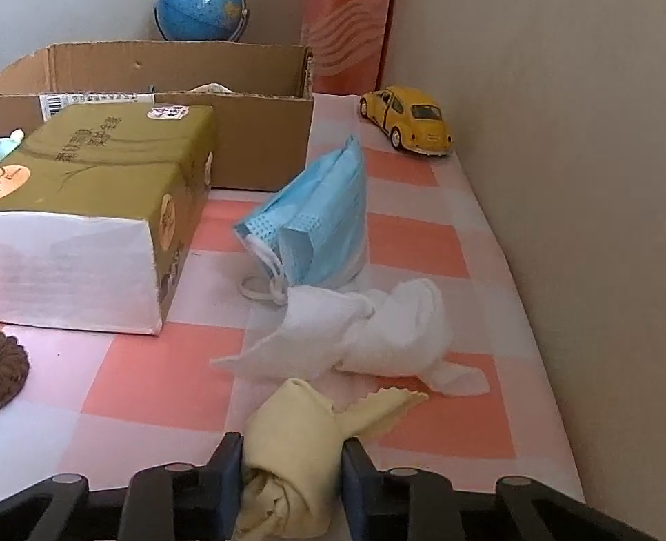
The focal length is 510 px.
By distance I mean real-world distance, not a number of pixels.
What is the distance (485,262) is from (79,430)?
0.23m

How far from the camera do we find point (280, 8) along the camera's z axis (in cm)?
116.5

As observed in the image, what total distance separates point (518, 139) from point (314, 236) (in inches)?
6.91

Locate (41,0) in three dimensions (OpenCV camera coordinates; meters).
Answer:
(-0.755, -0.754, 1.078)

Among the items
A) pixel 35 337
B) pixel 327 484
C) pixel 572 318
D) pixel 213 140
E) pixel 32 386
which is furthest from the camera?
pixel 213 140

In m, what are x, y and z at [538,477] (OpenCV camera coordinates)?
(0.080, 0.076, 0.172)

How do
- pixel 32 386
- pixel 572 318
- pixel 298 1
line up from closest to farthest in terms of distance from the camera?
pixel 32 386 < pixel 572 318 < pixel 298 1

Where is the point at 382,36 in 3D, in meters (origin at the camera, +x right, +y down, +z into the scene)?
(0.092, -0.419, 0.848)

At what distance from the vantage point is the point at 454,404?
197mm

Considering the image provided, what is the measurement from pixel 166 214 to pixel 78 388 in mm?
78

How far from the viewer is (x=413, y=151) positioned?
0.41 meters

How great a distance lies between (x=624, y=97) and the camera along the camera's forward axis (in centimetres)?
19.0

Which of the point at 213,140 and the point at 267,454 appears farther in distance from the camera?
the point at 213,140

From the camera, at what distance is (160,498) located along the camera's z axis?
0.08m

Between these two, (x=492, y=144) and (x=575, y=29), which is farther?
(x=492, y=144)

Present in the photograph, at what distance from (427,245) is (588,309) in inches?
4.30

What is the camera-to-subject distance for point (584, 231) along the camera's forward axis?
0.22 m

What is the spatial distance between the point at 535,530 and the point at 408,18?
2.439 feet

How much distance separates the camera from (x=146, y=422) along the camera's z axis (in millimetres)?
172

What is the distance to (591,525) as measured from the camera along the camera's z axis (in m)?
0.07

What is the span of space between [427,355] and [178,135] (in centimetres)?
15.4

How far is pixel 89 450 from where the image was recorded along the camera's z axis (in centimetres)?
15.7

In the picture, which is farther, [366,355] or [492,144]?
[492,144]
